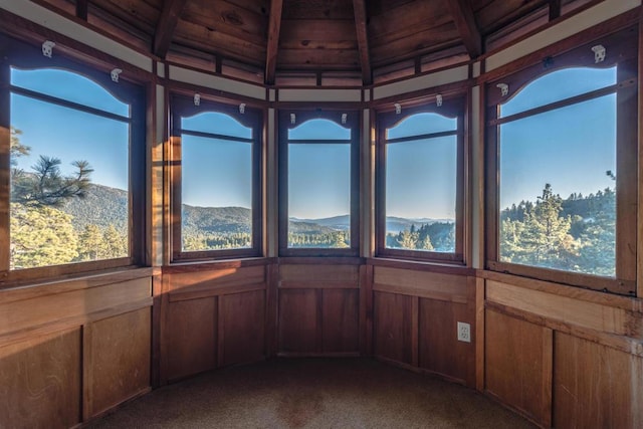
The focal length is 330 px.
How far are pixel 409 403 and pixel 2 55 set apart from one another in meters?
3.19

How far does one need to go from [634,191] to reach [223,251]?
8.98ft

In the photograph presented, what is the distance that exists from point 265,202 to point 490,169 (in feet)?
6.03

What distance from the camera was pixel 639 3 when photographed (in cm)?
162

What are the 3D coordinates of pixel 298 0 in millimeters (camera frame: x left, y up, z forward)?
(191, 1808, 2811)

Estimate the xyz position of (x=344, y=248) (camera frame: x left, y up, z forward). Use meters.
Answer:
(-0.21, -0.32, 3.09)

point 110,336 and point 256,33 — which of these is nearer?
point 110,336

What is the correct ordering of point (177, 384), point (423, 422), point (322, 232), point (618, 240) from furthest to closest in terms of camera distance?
1. point (322, 232)
2. point (177, 384)
3. point (423, 422)
4. point (618, 240)

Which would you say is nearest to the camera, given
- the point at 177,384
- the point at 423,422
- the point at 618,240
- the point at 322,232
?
the point at 618,240

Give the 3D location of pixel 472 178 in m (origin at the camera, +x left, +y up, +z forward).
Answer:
(-1.15, 0.27, 2.53)

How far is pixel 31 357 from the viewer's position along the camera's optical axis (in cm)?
179

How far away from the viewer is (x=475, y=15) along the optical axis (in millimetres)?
2475

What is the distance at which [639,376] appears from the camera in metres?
1.60

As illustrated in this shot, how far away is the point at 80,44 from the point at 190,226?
1.39m

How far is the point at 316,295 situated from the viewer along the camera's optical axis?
9.93 ft

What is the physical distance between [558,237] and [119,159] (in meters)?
2.93

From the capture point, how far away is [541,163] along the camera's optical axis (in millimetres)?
2113

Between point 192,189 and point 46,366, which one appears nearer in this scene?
point 46,366

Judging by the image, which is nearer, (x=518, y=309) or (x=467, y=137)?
(x=518, y=309)

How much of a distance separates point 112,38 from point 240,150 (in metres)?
1.17

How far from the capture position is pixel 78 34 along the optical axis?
6.69 feet

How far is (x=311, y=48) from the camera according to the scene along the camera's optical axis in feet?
9.84

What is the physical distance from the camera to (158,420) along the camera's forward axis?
2.10 meters
